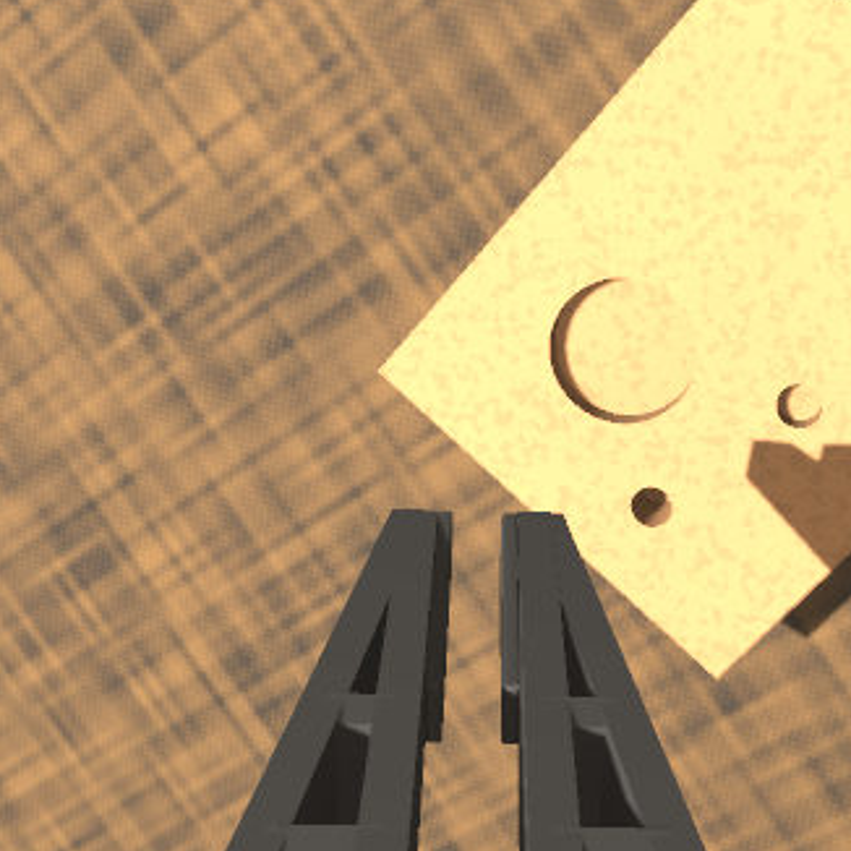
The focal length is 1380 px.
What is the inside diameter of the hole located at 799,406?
Approximately 0.6cm
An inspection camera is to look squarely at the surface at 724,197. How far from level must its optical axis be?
Approximately 90°
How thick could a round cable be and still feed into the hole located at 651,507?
Approximately 0.6cm
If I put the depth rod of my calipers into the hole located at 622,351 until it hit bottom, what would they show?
Approximately 0.5cm
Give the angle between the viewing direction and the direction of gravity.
Approximately 23°
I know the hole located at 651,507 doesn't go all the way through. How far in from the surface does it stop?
Approximately 1.0cm
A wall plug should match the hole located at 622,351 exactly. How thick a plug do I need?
Approximately 2.0cm
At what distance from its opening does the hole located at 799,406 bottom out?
Approximately 0.4cm
